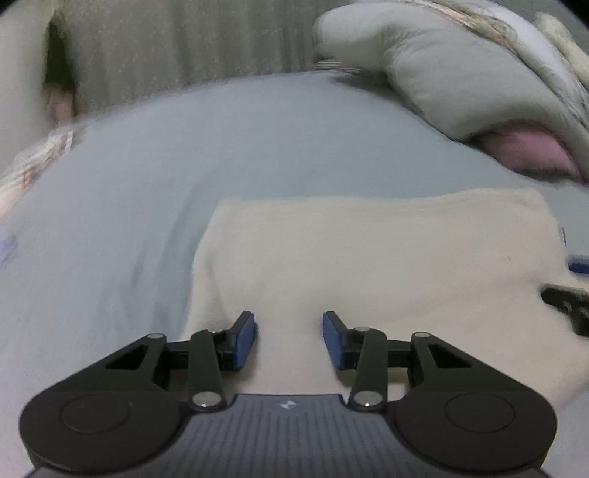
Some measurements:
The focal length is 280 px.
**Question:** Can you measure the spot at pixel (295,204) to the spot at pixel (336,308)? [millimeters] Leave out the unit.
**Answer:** 93

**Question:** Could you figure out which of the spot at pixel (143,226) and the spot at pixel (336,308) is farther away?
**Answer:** spot at pixel (143,226)

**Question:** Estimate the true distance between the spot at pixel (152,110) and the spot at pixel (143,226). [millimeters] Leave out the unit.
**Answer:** 619

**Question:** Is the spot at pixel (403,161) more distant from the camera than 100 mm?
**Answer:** Yes.

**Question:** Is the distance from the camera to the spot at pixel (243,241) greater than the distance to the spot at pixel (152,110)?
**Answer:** No.

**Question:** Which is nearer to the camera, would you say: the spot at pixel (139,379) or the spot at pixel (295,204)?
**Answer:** spot at pixel (139,379)

